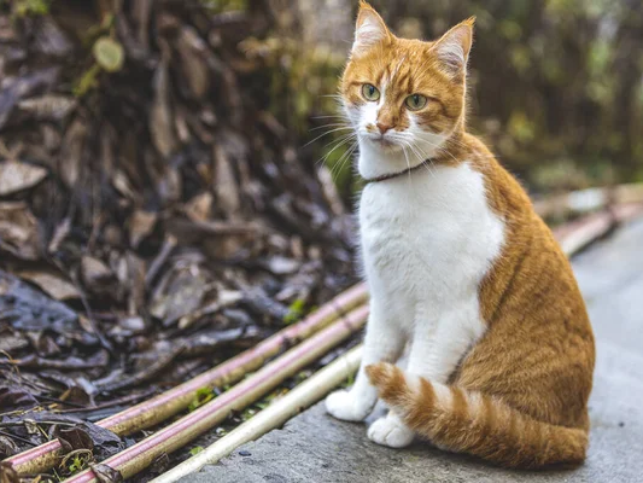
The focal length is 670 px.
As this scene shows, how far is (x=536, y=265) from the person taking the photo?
201 centimetres

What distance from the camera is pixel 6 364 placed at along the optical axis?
212cm

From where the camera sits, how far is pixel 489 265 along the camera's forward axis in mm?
1973

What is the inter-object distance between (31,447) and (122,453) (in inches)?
9.6

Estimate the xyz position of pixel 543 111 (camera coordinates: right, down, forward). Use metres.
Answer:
(2.07, -1.21, 6.27)

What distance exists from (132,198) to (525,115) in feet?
13.6

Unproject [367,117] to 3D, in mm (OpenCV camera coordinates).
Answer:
(135, -363, 1968)

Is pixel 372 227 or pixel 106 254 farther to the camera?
pixel 106 254

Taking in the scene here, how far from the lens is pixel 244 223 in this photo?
3234mm

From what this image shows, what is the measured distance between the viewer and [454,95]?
2014 millimetres

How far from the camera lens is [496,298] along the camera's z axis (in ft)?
6.50

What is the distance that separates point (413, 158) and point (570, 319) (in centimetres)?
67

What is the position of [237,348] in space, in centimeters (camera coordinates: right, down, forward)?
(-32, 41, 257)

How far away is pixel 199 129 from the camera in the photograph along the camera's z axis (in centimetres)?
342

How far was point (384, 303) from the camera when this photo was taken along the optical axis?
83.0 inches

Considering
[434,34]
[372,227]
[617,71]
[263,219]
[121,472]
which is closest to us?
[121,472]

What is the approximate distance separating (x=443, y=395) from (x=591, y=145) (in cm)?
551

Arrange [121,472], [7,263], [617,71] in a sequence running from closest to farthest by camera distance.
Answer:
[121,472], [7,263], [617,71]

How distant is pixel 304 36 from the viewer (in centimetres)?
424

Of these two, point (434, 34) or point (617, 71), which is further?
point (617, 71)

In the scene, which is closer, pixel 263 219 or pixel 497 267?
pixel 497 267

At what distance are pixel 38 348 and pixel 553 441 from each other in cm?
167

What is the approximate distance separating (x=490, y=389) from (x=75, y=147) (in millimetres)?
2075
